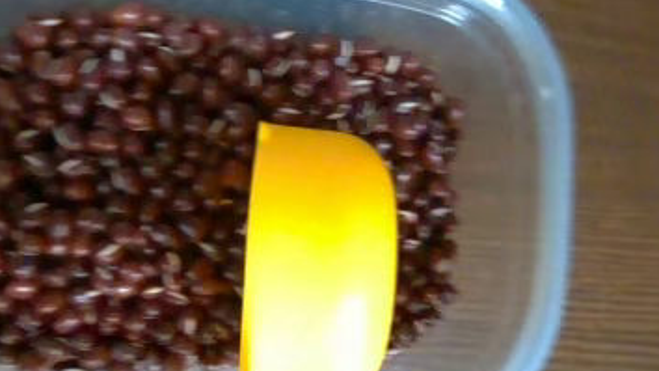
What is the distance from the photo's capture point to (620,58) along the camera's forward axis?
27.5 cm

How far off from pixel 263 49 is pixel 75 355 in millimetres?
91

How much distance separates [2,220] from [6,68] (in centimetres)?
3.5

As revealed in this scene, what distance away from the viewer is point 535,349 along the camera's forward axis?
0.821 ft

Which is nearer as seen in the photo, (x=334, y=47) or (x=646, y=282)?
(x=334, y=47)

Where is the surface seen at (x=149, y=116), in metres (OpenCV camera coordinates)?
(-0.043, -0.017, 0.143)

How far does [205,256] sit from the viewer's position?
153mm

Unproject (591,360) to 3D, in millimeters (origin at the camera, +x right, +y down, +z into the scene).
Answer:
(109, 74, 263)

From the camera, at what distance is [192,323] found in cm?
15.3

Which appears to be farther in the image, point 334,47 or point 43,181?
point 334,47

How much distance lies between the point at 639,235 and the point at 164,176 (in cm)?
21.8

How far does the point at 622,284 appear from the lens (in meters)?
0.27

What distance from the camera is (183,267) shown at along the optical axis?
15.0 centimetres

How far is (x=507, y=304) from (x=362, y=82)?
0.12m

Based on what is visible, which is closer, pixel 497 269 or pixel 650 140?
pixel 497 269

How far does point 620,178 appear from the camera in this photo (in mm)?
273

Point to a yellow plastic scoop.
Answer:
[317,280]

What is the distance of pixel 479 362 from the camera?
0.784 feet
